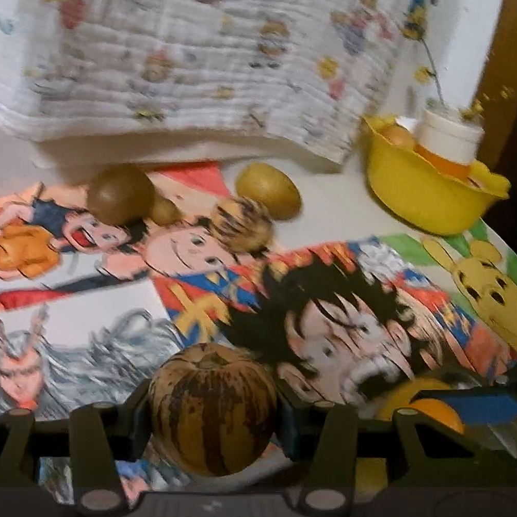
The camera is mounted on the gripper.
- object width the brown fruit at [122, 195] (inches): 2.6
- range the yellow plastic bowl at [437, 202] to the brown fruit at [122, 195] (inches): 14.0
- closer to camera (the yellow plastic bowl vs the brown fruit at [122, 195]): brown fruit
